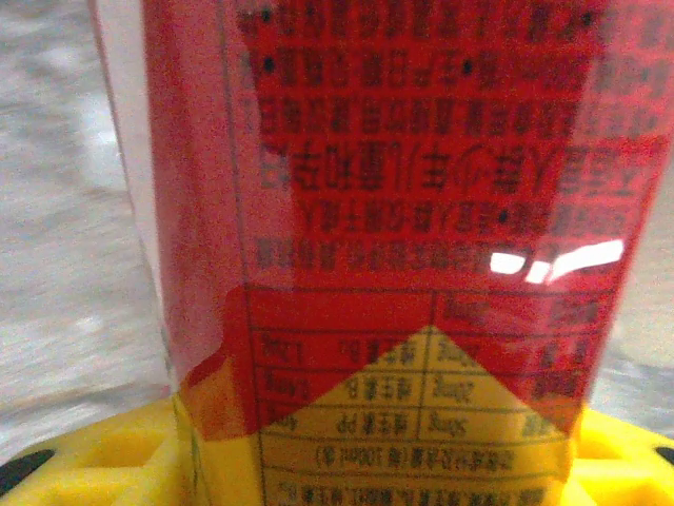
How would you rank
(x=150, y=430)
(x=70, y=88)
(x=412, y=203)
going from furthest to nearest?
(x=70, y=88) > (x=150, y=430) > (x=412, y=203)

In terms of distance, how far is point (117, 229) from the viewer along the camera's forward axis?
258 millimetres

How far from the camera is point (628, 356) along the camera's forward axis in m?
0.46

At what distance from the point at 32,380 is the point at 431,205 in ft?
0.87

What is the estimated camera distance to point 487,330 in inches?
2.01

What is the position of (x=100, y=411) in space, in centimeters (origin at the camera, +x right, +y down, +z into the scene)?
(-14.0, 9.1, 23.7)

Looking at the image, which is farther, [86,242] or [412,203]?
[86,242]

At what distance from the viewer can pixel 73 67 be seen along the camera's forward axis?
0.866 ft

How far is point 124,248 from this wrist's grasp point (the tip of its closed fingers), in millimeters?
219

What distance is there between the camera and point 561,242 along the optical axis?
49 millimetres

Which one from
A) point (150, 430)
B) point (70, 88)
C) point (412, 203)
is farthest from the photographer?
point (70, 88)

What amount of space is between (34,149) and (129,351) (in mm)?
134

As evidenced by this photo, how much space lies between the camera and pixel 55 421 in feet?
0.74

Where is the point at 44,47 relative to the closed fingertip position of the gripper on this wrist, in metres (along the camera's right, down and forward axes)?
(-0.190, -0.165, 0.166)

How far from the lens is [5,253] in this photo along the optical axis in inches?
9.07

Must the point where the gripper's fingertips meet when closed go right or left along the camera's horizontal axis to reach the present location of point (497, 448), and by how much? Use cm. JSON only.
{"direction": "right", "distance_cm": 1.9}

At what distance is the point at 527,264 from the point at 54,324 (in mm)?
266

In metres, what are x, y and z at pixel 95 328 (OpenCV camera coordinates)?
(-0.147, 0.044, 0.243)

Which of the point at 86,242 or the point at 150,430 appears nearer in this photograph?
the point at 150,430

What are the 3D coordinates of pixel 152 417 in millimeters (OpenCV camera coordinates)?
(-35, 30, 74)

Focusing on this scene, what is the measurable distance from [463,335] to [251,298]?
2.7 cm

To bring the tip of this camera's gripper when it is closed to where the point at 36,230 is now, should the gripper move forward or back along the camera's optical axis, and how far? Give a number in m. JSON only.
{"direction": "forward", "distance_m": 0.146}

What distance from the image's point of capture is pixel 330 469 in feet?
0.18

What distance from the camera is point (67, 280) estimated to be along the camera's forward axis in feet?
0.79

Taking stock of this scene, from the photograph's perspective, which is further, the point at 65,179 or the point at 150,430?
the point at 65,179

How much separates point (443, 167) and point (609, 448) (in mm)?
55
